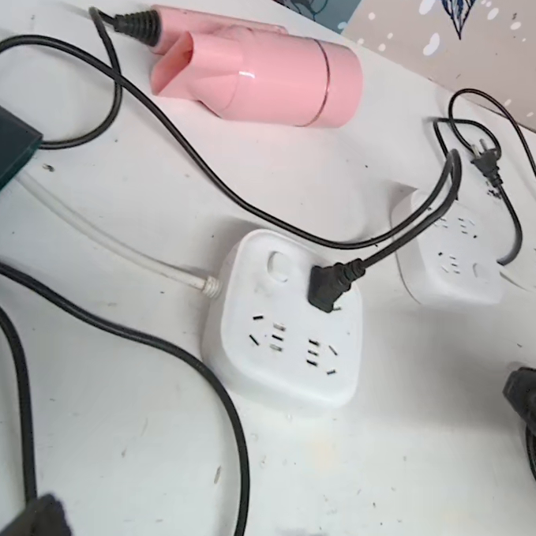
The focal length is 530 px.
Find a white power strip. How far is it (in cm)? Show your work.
Location: (280, 351)
Endpoints: (266, 402), (313, 252)
Span in the image = sqrt((313 - 266)^2 + (402 - 252)^2) = 157 px
True span: about 9.7 cm
Depth = focal length * true span / span in the image = 530 * 9.7 / 157 = 32.7 cm
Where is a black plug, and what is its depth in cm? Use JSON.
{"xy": [333, 279], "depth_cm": 33.6}
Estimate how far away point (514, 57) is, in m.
0.684
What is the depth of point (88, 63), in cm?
37.0
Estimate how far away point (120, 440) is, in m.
0.269
